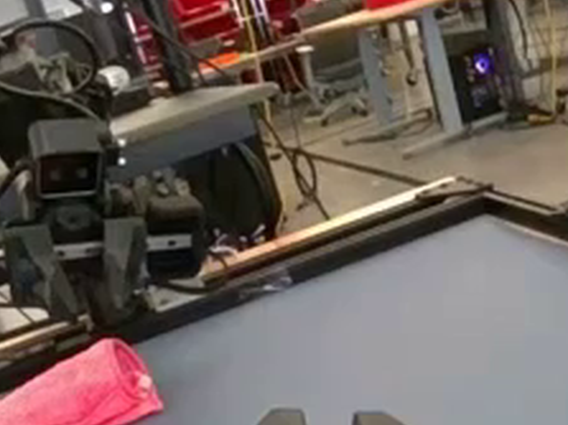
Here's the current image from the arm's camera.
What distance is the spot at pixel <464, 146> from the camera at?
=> approx. 4.12 m
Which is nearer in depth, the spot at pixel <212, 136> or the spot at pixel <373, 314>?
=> the spot at pixel <373, 314>
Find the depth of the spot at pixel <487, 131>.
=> approx. 4.32 m
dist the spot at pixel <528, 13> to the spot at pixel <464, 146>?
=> approx. 0.81 m
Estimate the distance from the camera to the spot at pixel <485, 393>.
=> approx. 0.46 m
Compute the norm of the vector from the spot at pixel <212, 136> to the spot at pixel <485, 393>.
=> approx. 1.01 m
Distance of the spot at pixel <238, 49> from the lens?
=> approx. 4.51 m
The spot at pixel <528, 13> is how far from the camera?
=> approx. 4.37 m
